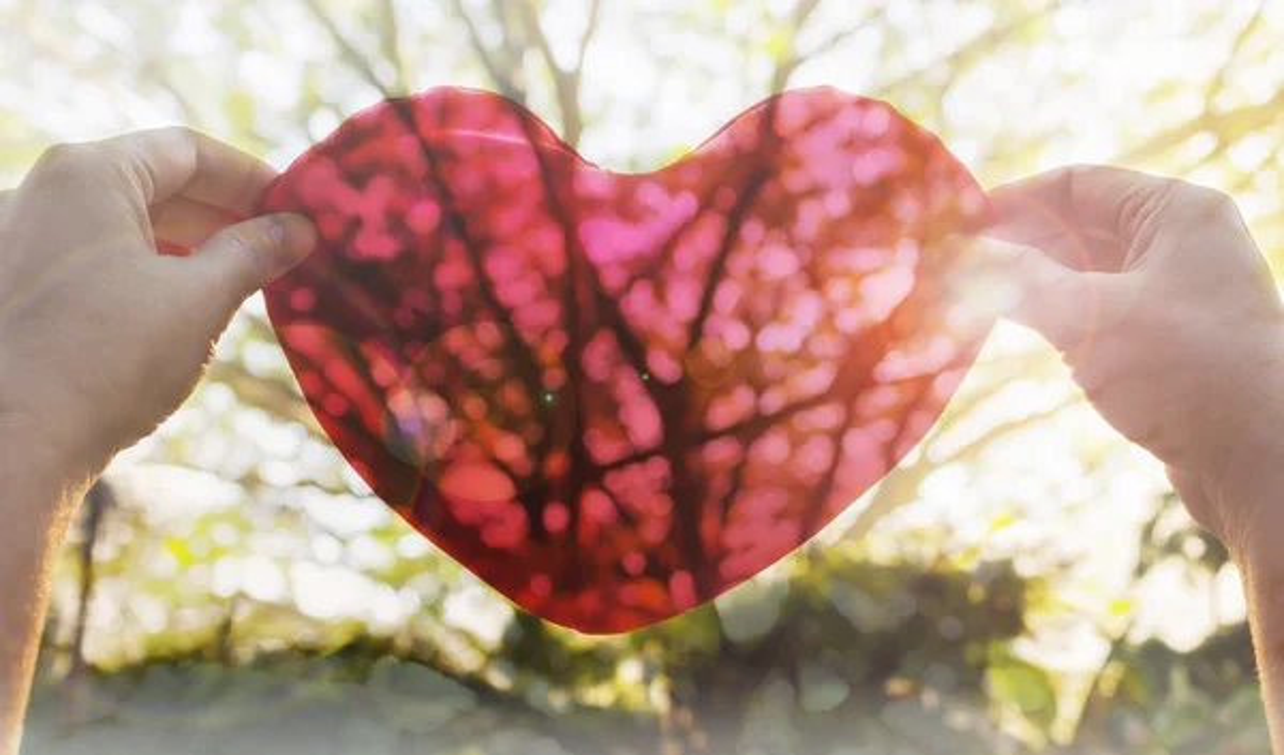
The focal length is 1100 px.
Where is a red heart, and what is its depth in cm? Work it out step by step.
Position in the image: (623, 339)
Edge pixels: (283, 345), (989, 326)
Size in the image = √((989 − 283)² + (345 − 326)²) = 706 px
Physical size ≈ 27.0 cm
Distance from the camera = focal length × physical size ÷ size in the image = 1100 × 27.0 ÷ 706 = 42.1 cm
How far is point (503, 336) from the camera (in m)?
0.452
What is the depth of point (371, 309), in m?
0.406
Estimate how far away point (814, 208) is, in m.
0.409
